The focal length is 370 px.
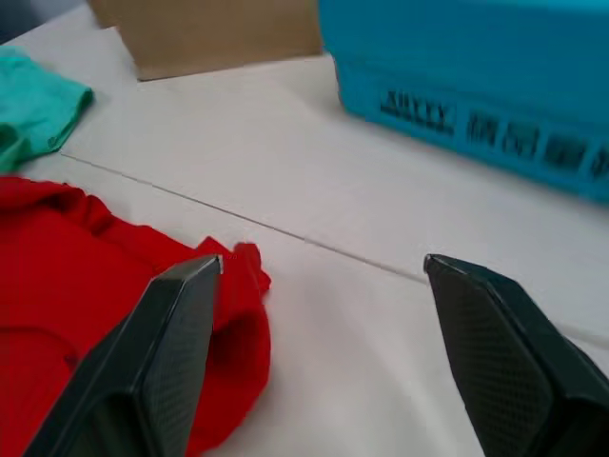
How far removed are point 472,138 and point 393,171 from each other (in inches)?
2.04

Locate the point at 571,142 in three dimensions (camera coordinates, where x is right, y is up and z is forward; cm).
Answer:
(13.5, 4.1, 18.6)

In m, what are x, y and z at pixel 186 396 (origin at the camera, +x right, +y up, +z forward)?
(-0.022, -0.033, 0.071)

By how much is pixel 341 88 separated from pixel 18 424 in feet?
0.90

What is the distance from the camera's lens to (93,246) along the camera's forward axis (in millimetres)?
232

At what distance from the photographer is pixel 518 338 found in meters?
0.06

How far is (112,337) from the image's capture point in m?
0.06

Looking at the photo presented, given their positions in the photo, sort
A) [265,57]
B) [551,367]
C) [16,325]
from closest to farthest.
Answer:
[551,367] < [16,325] < [265,57]

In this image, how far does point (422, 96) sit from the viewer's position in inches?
9.08

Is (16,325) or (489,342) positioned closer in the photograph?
(489,342)

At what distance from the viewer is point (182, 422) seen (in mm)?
68

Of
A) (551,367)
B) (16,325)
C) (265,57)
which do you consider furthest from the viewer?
(265,57)

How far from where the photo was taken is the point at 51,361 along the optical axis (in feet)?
0.64

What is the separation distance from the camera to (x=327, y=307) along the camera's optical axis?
19.2 centimetres

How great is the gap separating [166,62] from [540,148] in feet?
1.15

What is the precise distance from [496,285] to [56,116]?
1.440ft

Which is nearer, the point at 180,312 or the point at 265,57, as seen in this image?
the point at 180,312

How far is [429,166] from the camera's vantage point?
246 millimetres

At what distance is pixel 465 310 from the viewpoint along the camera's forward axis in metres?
0.08

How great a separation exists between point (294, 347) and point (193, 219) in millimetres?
121

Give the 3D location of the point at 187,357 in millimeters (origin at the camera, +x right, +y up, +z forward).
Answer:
(-22, -26, 72)

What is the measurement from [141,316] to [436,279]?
0.07 meters

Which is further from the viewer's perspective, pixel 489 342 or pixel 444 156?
pixel 444 156
